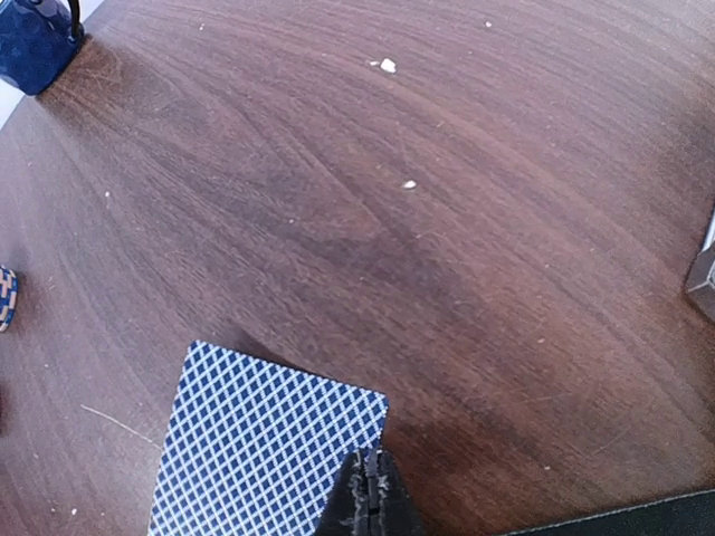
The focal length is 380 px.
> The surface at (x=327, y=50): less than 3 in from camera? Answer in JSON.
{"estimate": false}
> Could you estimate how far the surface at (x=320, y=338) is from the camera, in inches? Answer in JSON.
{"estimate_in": 4.3}
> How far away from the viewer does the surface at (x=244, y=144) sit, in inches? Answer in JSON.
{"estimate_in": 5.4}
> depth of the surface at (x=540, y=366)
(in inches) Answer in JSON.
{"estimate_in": 3.7}
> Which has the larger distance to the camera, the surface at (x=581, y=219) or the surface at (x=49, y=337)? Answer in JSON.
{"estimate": "surface at (x=49, y=337)"}
